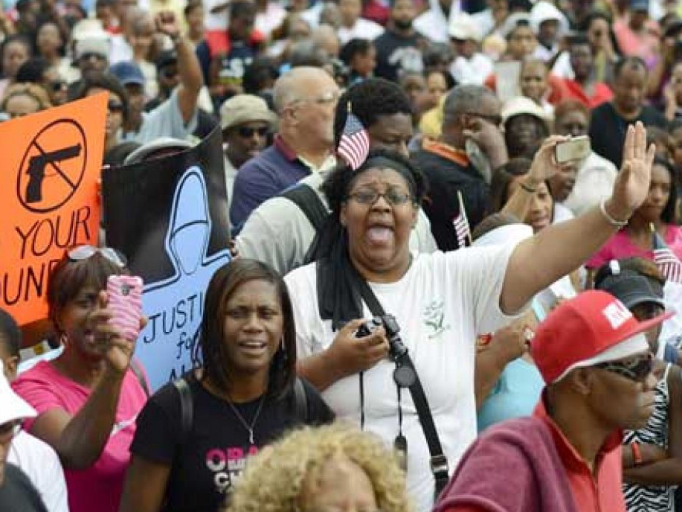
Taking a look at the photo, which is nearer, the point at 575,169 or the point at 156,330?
the point at 156,330

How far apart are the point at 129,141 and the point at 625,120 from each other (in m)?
6.29

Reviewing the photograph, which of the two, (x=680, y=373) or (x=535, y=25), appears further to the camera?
(x=535, y=25)

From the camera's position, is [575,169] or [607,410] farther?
[575,169]

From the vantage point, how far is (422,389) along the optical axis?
10807 mm

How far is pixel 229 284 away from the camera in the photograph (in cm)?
1020

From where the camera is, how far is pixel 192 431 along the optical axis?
9.75 m

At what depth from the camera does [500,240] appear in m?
13.4

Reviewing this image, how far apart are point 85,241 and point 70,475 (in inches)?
85.8

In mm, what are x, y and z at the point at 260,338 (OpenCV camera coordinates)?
(-212, 219, 9993)

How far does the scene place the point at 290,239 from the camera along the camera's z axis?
42.1ft

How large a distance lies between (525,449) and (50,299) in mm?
3212

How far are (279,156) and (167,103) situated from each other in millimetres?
5306

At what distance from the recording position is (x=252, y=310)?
1008 cm

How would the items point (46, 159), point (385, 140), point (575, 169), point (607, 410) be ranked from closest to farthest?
point (607, 410)
point (46, 159)
point (385, 140)
point (575, 169)

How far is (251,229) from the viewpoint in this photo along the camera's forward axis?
12947 millimetres

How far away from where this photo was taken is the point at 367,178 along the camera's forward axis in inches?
449

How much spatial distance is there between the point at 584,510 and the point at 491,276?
2.58 m

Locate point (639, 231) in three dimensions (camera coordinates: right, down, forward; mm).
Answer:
(1298, -105, 16512)

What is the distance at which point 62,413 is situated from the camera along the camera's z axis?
1021cm

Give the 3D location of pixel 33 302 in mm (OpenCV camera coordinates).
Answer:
(-979, 148, 12022)

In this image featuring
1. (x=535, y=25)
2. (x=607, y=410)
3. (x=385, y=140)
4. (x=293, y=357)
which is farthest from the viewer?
(x=535, y=25)

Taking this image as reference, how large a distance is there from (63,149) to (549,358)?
409 cm
